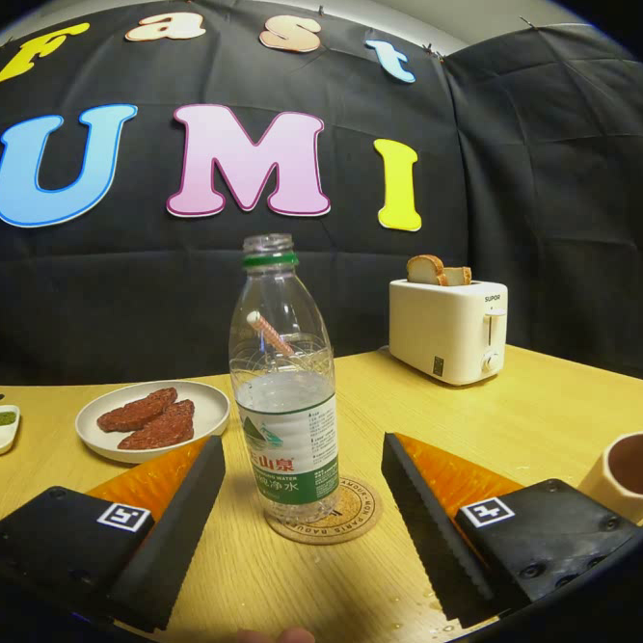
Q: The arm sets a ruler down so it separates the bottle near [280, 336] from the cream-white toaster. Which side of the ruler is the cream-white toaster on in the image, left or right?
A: right
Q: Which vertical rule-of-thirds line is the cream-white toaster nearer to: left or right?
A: right
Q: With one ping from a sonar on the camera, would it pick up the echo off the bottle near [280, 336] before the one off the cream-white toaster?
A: yes
